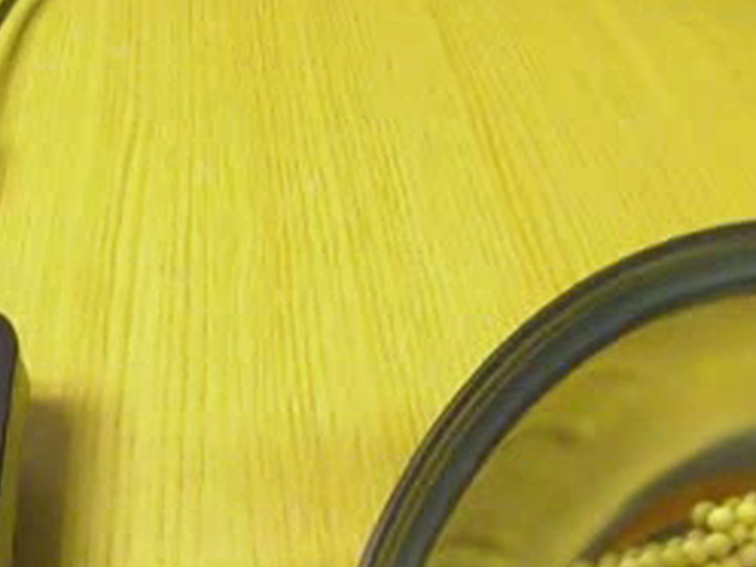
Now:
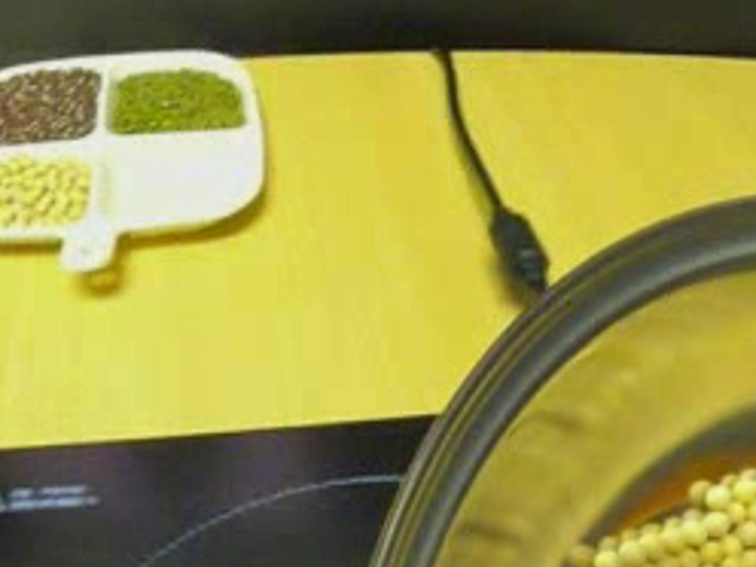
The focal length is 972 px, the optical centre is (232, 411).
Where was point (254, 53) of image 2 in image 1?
out of view
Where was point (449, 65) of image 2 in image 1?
out of view
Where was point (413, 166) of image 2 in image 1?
out of view
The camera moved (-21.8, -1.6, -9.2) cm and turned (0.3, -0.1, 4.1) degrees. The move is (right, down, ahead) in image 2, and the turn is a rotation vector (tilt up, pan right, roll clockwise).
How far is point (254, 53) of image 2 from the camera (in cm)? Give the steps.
Match in image 1: out of view, so can't triangulate
Depth by eye ~ 52.5 cm
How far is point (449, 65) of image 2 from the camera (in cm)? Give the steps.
Match in image 1: out of view, so can't triangulate
Depth by eye ~ 50.5 cm
